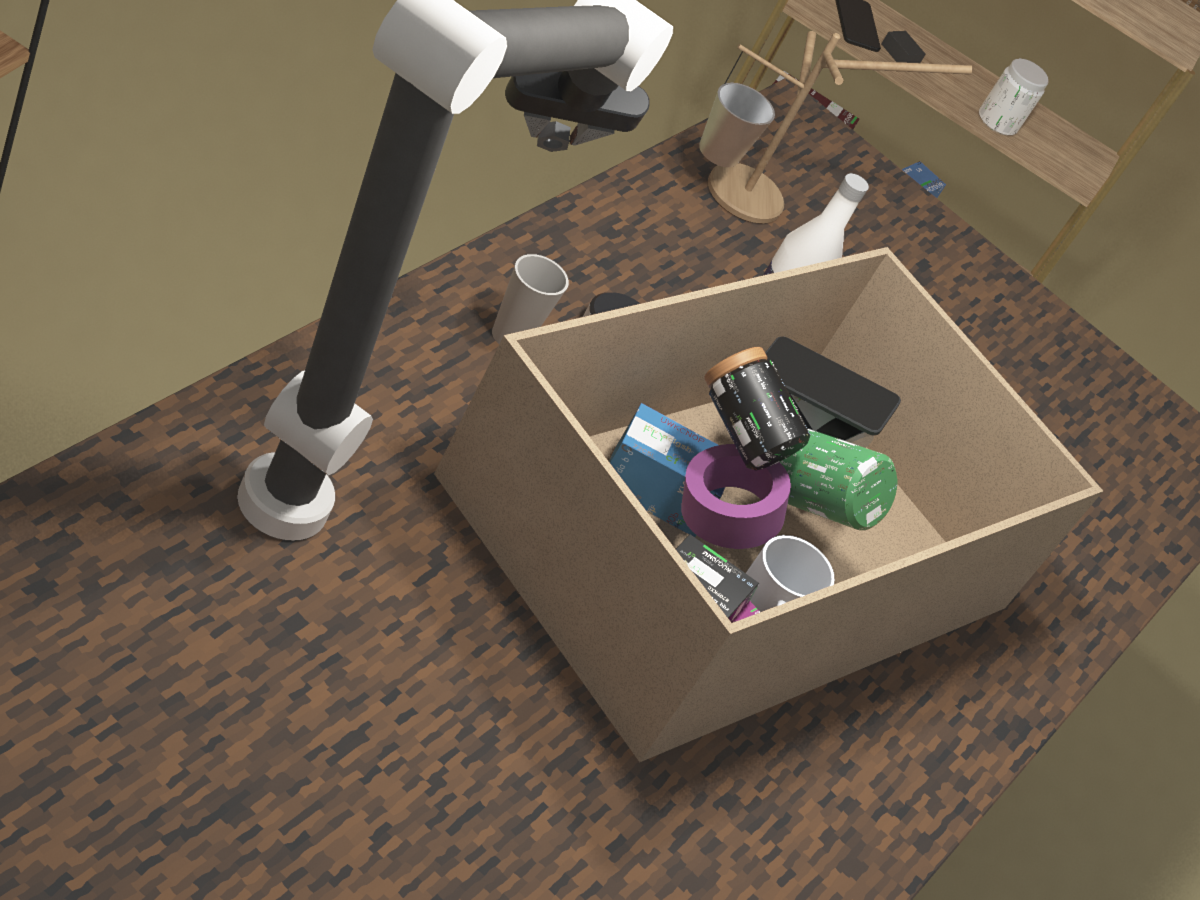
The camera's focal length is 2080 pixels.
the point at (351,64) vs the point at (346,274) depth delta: 2.07 metres.
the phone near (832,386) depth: 2.36 metres.
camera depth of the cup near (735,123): 2.70 metres.
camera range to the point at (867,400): 2.35 metres.
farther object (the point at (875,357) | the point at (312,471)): The point at (875,357).
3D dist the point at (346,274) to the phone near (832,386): 0.70 metres.
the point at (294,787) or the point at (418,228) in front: The point at (294,787).
